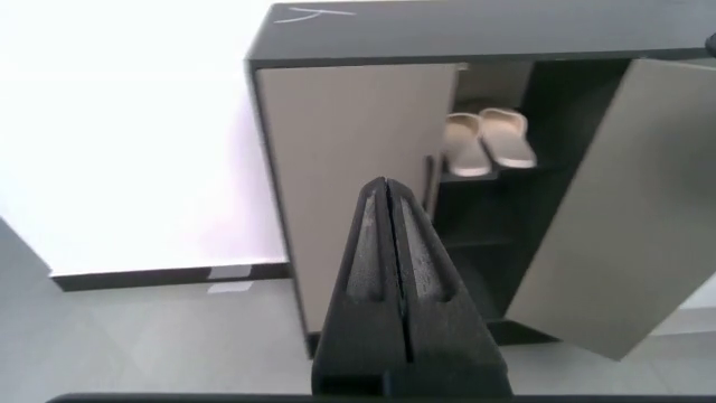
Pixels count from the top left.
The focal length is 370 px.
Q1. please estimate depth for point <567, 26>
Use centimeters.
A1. About 42.4 centimeters.

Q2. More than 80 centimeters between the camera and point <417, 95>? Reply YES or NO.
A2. NO.

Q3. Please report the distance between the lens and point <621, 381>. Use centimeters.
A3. About 72.0 centimeters.

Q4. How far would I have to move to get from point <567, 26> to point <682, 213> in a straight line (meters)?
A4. About 0.261 meters.

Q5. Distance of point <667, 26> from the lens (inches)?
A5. About 17.2 inches.

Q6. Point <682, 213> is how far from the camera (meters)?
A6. About 0.435 meters.

